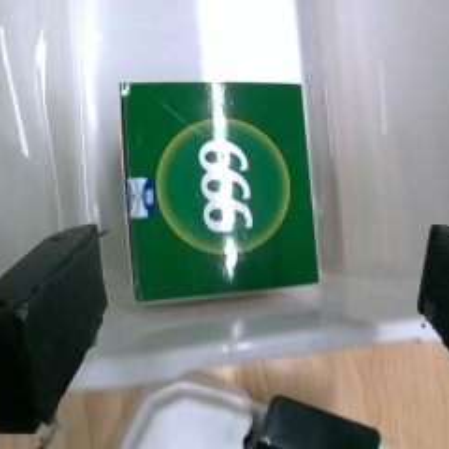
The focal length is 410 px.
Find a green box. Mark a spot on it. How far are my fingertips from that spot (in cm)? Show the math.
Where the fingertips would meet: at (261, 255), depth ≈ 11.2 cm
Green box: at (217, 171), depth ≈ 15.9 cm
Ahead = object depth − fingertip depth = 15.9 − 11.2 = 4.7 cm
Right of the fingertips ≈ -1.3 cm
Down from the fingertips ≈ -2.9 cm
Distance = √(ahead² + right² + down²) = √(4.7² + (-1.3)² + (-2.9)²) = 5.7 cm
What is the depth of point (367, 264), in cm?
26.0
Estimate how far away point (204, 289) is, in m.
0.156
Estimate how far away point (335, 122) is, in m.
0.262
